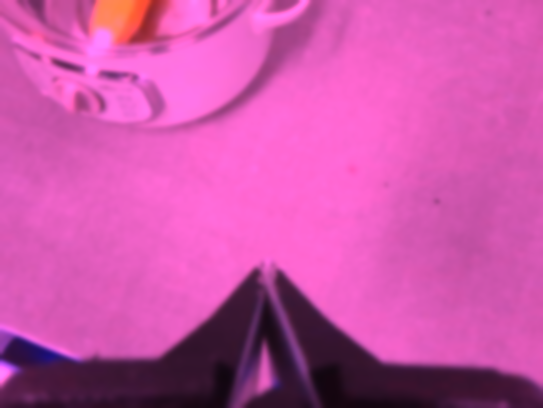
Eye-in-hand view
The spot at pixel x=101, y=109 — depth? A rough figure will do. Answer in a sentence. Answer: It's 37 centimeters away.
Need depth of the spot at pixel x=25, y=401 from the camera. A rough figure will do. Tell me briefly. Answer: Maybe 5 centimeters.
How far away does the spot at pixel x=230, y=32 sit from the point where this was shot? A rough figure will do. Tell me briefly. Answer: About 34 centimeters from the camera.
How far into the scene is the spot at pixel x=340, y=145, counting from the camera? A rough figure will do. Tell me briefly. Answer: 45 centimeters or so.
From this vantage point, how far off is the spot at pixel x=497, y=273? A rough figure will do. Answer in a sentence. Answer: It's 43 centimeters away.
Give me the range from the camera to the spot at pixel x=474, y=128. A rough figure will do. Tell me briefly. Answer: About 47 centimeters from the camera.
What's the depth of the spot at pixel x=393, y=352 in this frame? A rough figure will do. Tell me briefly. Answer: Depth: 40 centimeters.
